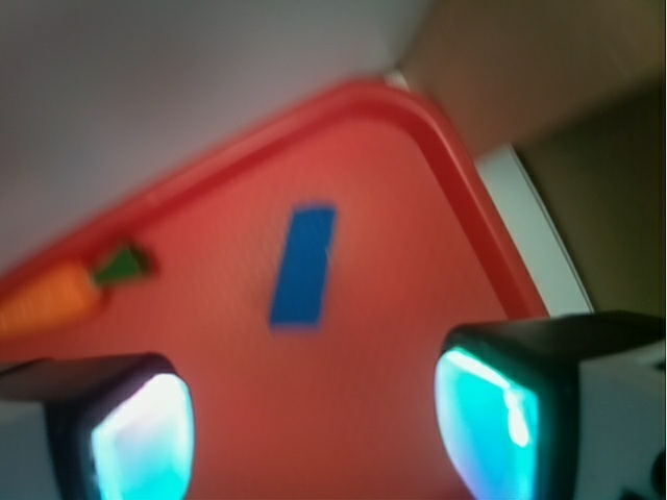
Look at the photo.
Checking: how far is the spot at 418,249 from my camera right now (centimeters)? around 20.2 centimeters
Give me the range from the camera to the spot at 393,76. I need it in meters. around 0.200 meters
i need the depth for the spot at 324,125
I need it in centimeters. around 19.6 centimeters
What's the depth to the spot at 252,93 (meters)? around 0.159 meters
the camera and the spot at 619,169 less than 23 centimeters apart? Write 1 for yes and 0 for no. 1
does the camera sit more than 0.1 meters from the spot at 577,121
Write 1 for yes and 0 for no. 1
